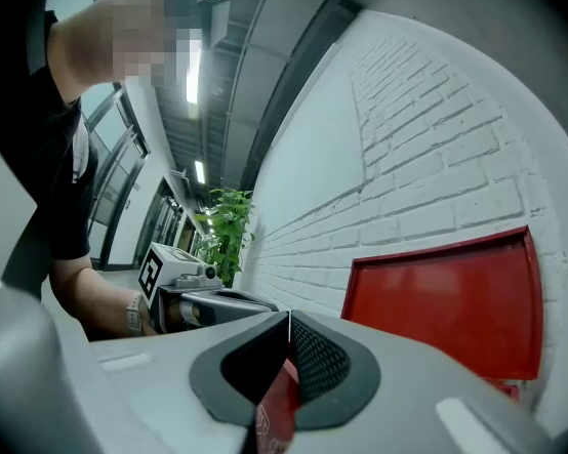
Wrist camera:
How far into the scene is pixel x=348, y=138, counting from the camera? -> 0.577 m
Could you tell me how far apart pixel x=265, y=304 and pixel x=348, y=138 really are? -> 0.690 m
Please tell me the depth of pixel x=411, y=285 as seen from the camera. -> 0.228 m
